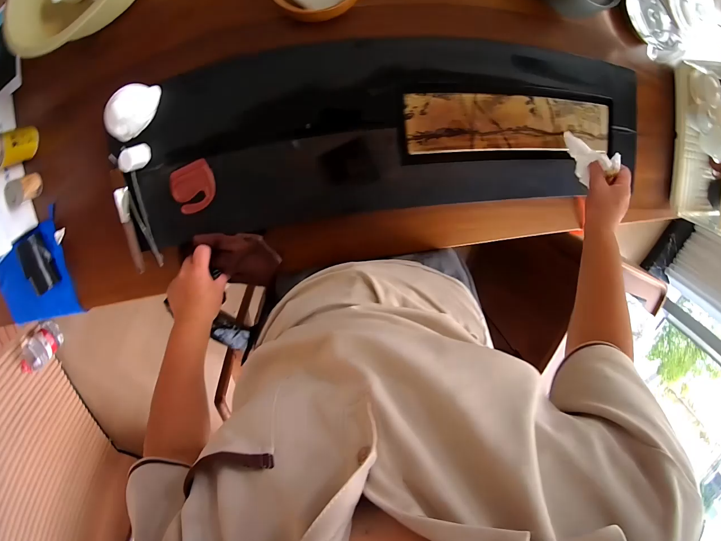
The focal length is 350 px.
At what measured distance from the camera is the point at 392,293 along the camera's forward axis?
1.259 ft

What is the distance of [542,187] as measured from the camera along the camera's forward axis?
1.714 feet

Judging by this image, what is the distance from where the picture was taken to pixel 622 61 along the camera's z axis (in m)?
0.433

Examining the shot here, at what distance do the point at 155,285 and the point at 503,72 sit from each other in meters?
0.659

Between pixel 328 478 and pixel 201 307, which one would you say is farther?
pixel 201 307

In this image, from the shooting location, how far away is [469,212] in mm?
543

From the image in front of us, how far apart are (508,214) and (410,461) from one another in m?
0.497

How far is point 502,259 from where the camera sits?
4.214 ft

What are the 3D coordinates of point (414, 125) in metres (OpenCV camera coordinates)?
(0.073, -0.204, 0.456)

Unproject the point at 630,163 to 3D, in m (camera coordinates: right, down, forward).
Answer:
(0.524, -0.217, 0.504)

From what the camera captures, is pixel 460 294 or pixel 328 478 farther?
pixel 460 294

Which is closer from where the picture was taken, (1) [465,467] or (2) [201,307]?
(1) [465,467]

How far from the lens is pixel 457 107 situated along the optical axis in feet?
1.478

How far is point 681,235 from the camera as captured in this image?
1.490 m

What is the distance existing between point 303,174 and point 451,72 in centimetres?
26.0

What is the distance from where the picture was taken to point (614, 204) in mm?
381

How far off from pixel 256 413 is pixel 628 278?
1036 millimetres

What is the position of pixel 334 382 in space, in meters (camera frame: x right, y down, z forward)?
(-0.019, 0.078, 0.235)

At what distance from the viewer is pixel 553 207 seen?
22.26 inches

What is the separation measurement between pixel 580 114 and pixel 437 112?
26.1 centimetres

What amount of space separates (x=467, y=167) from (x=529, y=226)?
0.603ft
